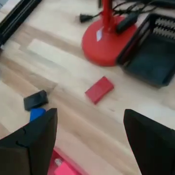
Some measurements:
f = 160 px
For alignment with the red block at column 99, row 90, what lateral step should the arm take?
Right: 4 cm
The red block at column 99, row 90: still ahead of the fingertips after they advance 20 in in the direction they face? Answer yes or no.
No
